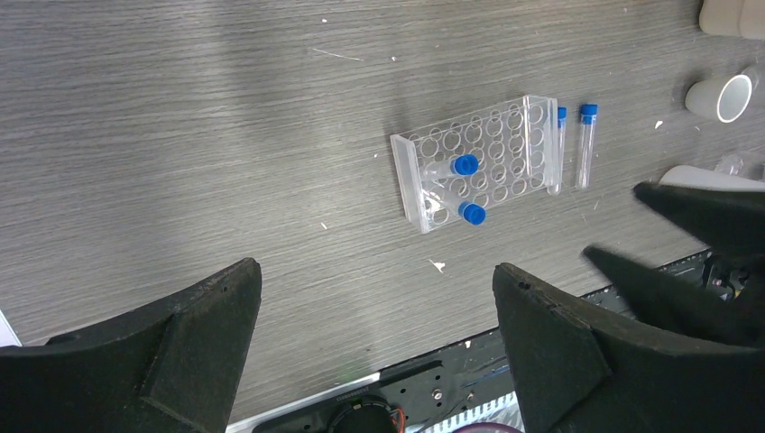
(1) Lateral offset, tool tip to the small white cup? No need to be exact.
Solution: right 33cm
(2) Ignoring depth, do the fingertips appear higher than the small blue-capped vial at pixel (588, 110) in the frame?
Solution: no
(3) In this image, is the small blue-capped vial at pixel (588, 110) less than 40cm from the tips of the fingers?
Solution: yes
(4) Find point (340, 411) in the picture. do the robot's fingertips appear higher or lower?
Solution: higher
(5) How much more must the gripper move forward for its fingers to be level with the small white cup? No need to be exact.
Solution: 25cm
